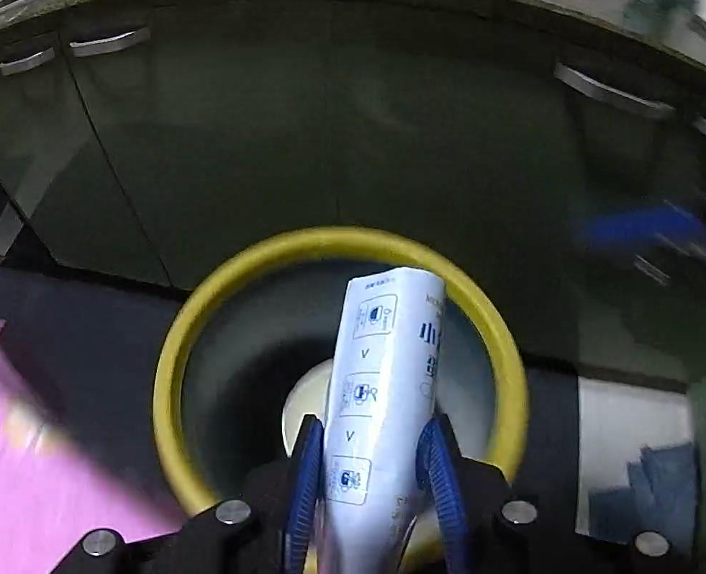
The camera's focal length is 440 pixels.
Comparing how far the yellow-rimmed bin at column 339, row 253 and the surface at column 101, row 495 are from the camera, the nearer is the surface at column 101, row 495.
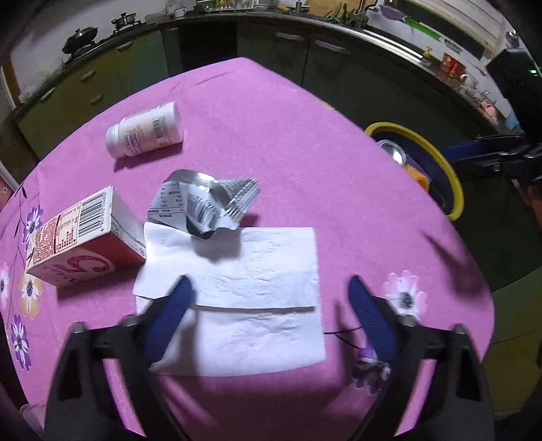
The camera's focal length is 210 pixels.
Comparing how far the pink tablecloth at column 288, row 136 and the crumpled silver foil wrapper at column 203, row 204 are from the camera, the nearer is the crumpled silver foil wrapper.
